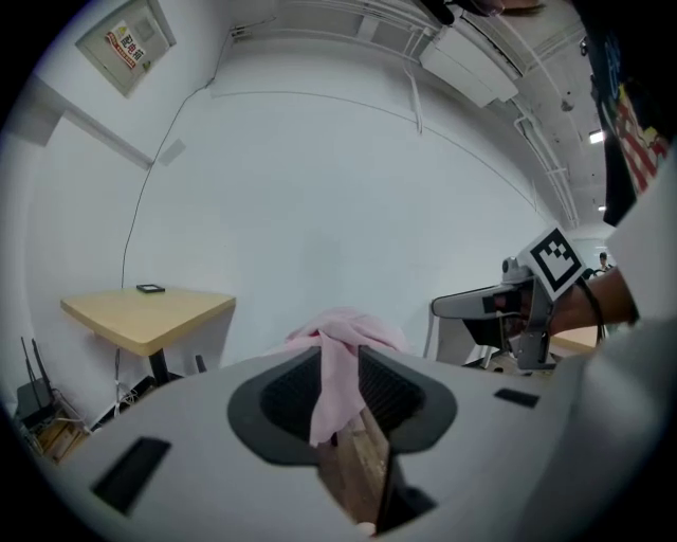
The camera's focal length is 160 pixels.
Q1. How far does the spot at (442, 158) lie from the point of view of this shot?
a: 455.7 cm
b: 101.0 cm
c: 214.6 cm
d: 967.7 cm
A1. b

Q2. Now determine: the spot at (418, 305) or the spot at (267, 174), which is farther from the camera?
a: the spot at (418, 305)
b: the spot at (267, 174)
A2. a

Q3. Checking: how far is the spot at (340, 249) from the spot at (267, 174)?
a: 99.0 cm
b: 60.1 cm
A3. b

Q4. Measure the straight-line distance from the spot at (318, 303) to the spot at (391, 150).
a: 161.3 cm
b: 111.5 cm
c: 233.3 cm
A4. b

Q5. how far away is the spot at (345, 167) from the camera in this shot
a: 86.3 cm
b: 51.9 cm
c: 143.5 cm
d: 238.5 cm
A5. a

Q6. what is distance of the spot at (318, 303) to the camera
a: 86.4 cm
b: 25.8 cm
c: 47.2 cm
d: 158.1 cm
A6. a

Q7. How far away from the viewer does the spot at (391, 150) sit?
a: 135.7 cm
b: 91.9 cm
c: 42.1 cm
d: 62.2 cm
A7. b

